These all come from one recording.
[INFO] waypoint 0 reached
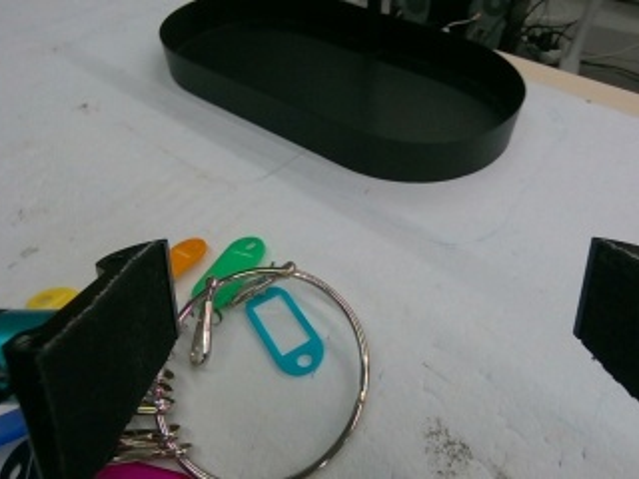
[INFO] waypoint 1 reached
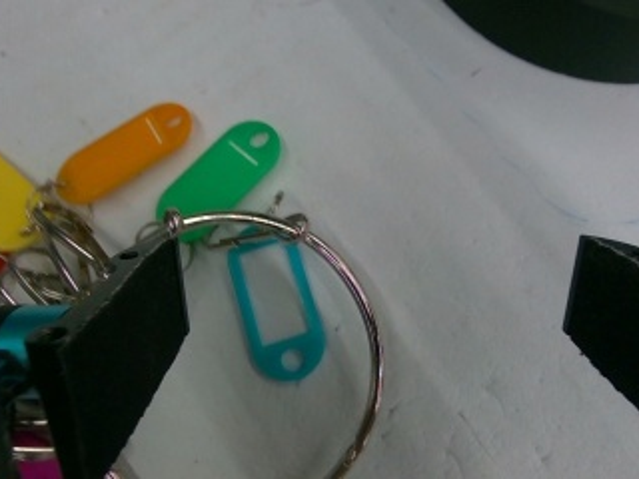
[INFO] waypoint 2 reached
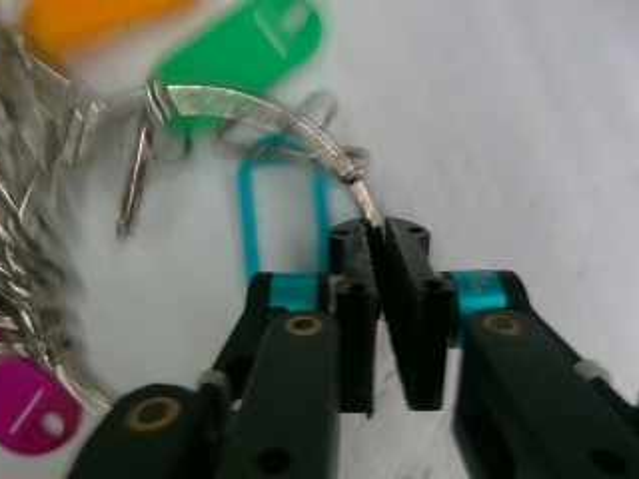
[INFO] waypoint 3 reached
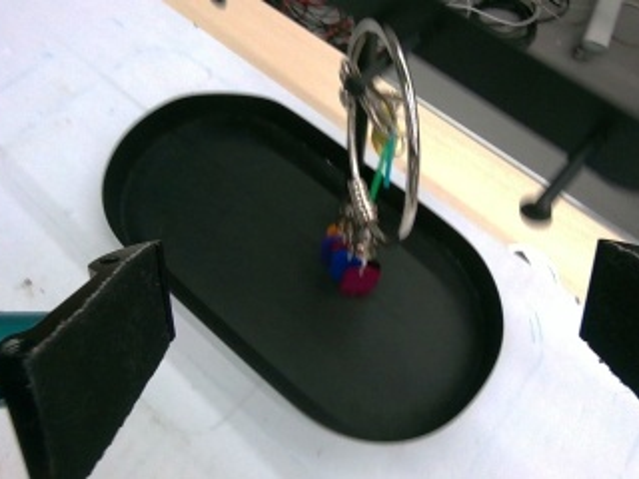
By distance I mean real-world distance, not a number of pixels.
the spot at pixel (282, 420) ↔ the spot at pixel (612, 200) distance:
114.8 cm.
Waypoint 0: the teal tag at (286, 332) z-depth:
19.6 cm.
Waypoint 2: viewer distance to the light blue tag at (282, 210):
11.1 cm.
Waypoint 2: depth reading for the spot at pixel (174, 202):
11.1 cm.
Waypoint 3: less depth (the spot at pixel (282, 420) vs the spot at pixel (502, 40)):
The spot at pixel (502, 40).
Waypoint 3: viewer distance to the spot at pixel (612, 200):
108.9 cm.
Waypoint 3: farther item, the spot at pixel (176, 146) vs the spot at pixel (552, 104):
The spot at pixel (176, 146).
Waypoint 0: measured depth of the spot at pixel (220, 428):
16.8 cm.
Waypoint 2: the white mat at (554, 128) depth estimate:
11.0 cm.
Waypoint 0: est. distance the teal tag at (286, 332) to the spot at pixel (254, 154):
13.4 cm.
